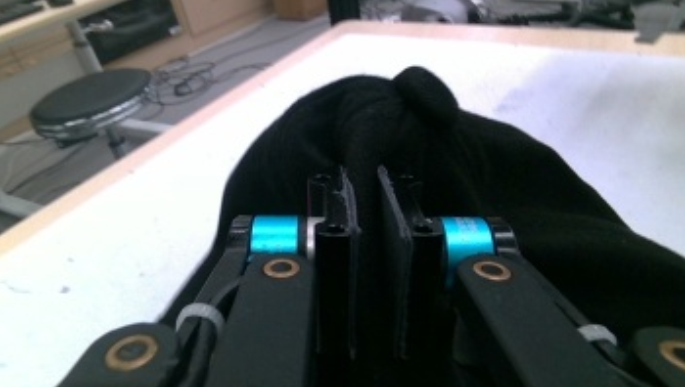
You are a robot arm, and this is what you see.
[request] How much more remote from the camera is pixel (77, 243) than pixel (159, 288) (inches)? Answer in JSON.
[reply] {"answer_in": 1.9}
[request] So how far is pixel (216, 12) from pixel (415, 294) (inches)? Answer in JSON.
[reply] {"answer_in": 123.1}
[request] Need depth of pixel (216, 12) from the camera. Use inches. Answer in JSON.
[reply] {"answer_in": 110.6}
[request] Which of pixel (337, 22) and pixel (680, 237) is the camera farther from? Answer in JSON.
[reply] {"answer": "pixel (337, 22)"}
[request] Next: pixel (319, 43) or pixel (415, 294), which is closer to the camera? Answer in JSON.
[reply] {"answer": "pixel (415, 294)"}
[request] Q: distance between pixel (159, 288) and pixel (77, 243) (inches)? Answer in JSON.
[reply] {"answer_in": 4.2}
